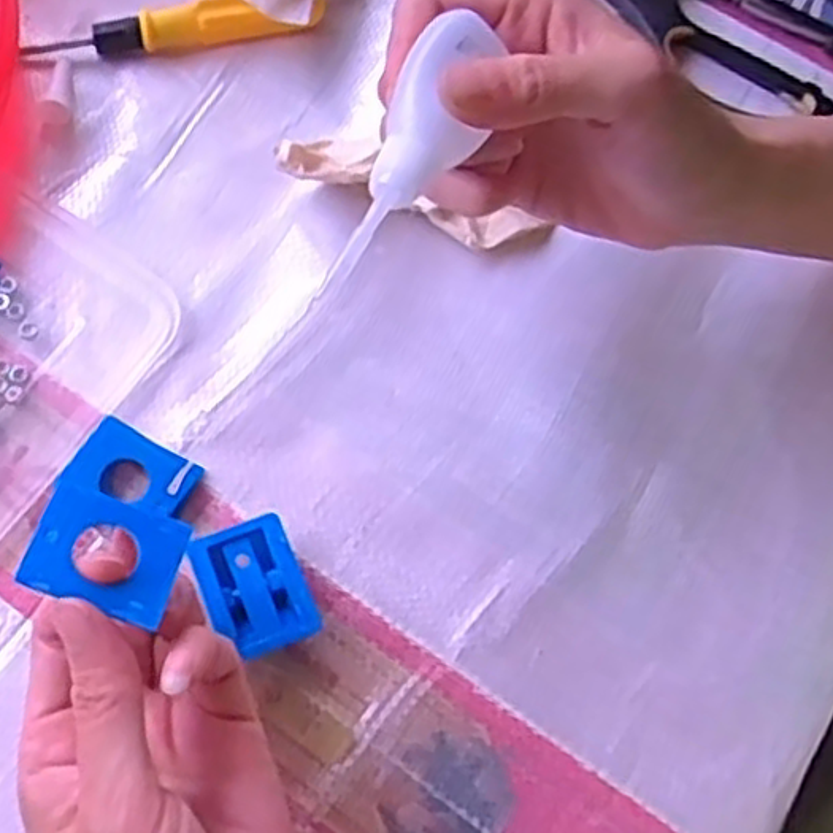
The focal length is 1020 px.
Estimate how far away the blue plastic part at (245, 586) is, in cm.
35.4
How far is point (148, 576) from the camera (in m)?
0.28
